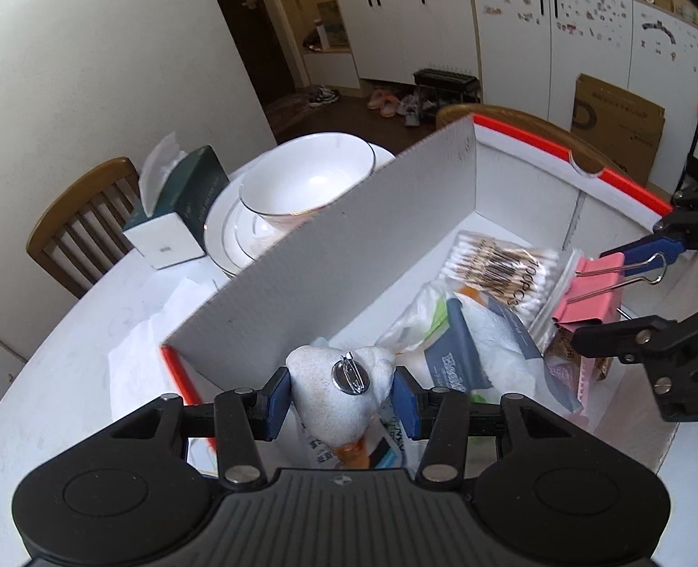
closer to camera (pixel (x=340, y=73) vs pixel (x=188, y=27)) = pixel (x=188, y=27)
distance camera to pixel (x=56, y=372) (millimetres) = 317
pixel (x=333, y=148) z distance from camera (millimetres) = 295
camera depth of pixel (x=95, y=414) (millimetres) = 267
